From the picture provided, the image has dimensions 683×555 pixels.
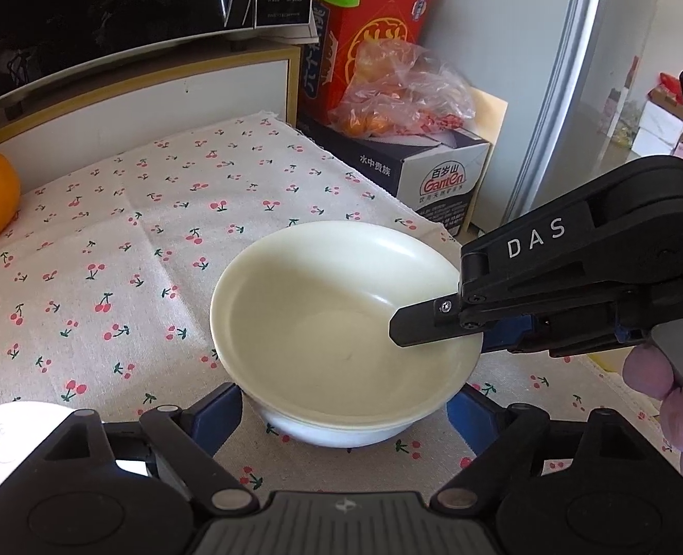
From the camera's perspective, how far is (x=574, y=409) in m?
0.194

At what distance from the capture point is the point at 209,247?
0.271 m

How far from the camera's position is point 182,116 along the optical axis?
1.382 feet

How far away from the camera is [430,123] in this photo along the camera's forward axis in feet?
2.033

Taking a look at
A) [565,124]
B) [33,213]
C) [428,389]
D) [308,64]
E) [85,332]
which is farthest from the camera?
[308,64]

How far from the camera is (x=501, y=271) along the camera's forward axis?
112 mm

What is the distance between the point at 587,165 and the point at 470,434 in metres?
0.969

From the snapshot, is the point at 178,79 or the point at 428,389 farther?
the point at 178,79

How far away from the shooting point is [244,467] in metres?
0.161

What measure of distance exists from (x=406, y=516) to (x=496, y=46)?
789 mm

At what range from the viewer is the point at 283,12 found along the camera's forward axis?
37.1 cm

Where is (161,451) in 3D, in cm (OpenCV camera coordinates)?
(-4.0, 3.8, 7.2)

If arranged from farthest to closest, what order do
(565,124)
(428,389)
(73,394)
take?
(565,124) → (73,394) → (428,389)

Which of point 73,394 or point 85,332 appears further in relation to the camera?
point 85,332

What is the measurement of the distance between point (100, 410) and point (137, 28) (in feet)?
1.159

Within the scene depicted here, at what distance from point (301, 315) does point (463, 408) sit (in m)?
0.099

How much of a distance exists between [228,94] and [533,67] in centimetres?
53.5

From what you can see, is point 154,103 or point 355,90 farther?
point 355,90

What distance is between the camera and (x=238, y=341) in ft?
0.507

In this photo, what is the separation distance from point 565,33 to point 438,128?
314mm

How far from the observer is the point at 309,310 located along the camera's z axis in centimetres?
19.4

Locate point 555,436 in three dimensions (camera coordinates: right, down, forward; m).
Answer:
(0.054, 0.039, 0.080)

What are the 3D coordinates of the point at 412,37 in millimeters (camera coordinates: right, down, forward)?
(140, -483, 650)
